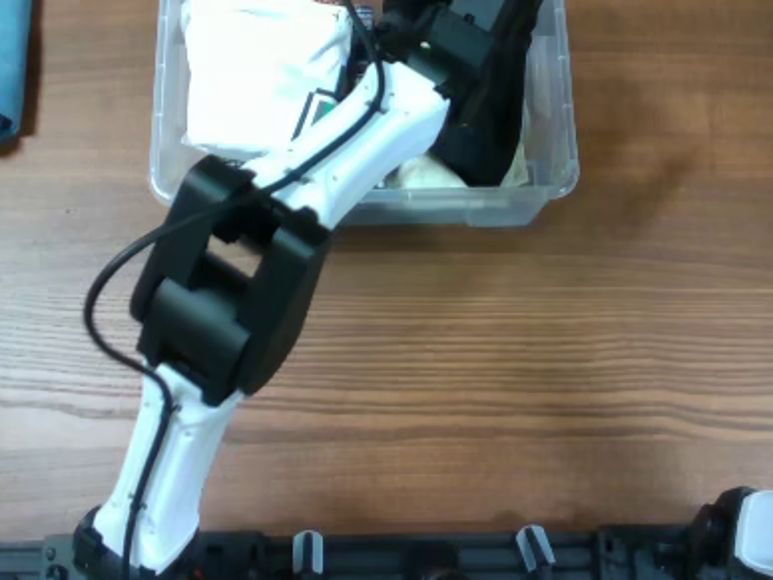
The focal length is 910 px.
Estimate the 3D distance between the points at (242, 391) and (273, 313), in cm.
5.9
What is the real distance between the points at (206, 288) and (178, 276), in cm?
1.8
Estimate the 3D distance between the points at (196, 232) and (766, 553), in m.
0.449
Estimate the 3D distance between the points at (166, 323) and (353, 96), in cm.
19.5
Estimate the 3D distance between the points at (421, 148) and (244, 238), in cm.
16.4
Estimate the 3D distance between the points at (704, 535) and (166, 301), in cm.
45.4
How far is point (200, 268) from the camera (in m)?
0.551
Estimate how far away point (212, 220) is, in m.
0.522
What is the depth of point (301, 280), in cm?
51.0
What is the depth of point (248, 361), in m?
0.532
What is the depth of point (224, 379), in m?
0.544
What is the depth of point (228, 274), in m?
0.556
